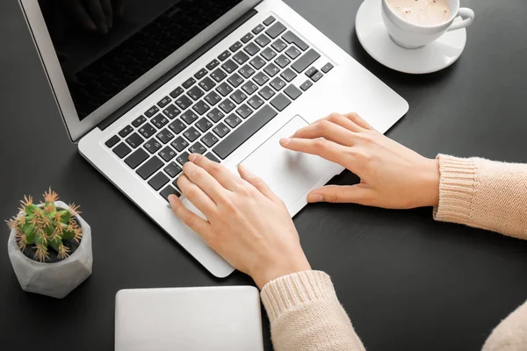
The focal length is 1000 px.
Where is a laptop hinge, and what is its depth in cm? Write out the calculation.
Position in the image: (175, 70)
Opposite edges: (99, 128), (256, 10)
Size in the image = √((256 - 99)² + (128 - 10)²) = 196 px
Physical size ≈ 24.9 cm
Depth = focal length · physical size / size in the image = 1000 · 24.9 / 196 = 127.0 cm
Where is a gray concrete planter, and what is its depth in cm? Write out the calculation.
Position in the image: (54, 271)
Opposite edges: (17, 277), (91, 254)
Size in the image = √((91 - 17)² + (277 - 254)²) = 77 px
Physical size ≈ 8.7 cm
Depth = focal length · physical size / size in the image = 1000 · 8.7 / 77 = 113.0 cm
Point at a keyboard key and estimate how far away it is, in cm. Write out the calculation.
Position in the image: (244, 132)
Opposite edges: (217, 154), (272, 109)
Size in the image = √((272 - 217)² + (154 - 109)²) = 71 px
Physical size ≈ 8.9 cm
Depth = focal length · physical size / size in the image = 1000 · 8.9 / 71 = 125.4 cm
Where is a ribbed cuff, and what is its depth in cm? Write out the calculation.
Position in the image: (296, 291)
Opposite edges: (262, 301), (330, 281)
Size in the image = √((330 - 262)² + (301 - 281)²) = 71 px
Physical size ≈ 8.2 cm
Depth = focal length · physical size / size in the image = 1000 · 8.2 / 71 = 115.5 cm
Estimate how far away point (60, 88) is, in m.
1.12
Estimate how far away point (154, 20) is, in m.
1.18
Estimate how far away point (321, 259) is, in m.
1.20
